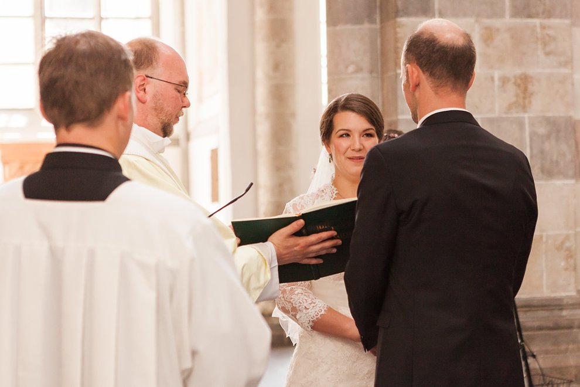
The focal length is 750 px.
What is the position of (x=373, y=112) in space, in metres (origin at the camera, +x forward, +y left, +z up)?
(3.52, -0.39, 0.38)

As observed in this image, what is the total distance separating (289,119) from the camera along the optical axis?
365 inches

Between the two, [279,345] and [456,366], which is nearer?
[456,366]

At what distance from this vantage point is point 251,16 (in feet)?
30.8

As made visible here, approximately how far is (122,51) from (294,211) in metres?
1.77

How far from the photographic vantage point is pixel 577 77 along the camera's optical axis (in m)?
6.30

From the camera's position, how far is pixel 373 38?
5.85 m

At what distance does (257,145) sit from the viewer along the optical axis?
30.9 ft

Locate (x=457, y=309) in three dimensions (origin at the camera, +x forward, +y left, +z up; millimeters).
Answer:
(2451, -546, -376)

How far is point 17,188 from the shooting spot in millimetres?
1841

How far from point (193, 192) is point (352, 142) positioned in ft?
36.8

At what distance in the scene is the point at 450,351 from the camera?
96.7 inches

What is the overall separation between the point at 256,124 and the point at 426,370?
23.3 feet

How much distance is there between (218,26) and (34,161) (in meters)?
5.75

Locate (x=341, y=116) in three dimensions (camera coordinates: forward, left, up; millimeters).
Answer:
(3516, -239, 359)

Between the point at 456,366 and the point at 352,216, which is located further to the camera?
the point at 352,216

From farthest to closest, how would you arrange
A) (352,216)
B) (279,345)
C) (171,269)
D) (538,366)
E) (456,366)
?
1. (279,345)
2. (538,366)
3. (352,216)
4. (456,366)
5. (171,269)

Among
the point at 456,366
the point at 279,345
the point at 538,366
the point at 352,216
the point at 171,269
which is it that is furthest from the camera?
the point at 279,345

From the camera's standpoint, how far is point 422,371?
248 cm

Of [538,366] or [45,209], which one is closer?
[45,209]

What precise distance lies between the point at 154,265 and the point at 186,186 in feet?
44.1

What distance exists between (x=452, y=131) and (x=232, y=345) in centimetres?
113

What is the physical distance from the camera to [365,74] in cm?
589
